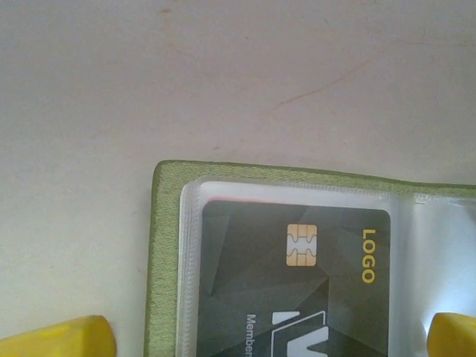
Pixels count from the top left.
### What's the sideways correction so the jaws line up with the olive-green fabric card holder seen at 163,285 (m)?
0.026 meters left.

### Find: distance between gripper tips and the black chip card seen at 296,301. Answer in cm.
Approx. 1.4 centimeters.

